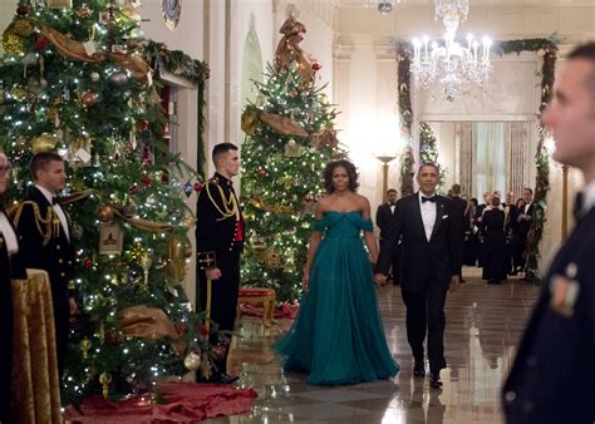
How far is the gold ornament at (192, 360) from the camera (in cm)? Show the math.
Edges: (192, 351), (192, 370)
Real span ≈ 12.4 cm
Span in pixels = 370 - 351 = 19 px
Focal length ≈ 1140 px
Depth = focal length × real span / span in pixels = 1140 × 12.4 / 19 = 744.0 cm
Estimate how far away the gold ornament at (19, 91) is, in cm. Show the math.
Edges: (10, 92), (28, 92)
Real span ≈ 10.2 cm
Span in pixels = 28 - 10 = 18 px
Depth = focal length × real span / span in pixels = 1140 × 10.2 / 18 = 646.0 cm
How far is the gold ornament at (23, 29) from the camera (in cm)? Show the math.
Edges: (12, 27), (35, 27)
Real span ≈ 12.8 cm
Span in pixels = 35 - 12 = 23 px
Depth = focal length × real span / span in pixels = 1140 × 12.8 / 23 = 634.4 cm
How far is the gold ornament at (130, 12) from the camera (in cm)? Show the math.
Edges: (130, 0), (130, 19)
Real span ≈ 12.0 cm
Span in pixels = 19 - 0 = 19 px
Depth = focal length × real span / span in pixels = 1140 × 12.0 / 19 = 720.0 cm
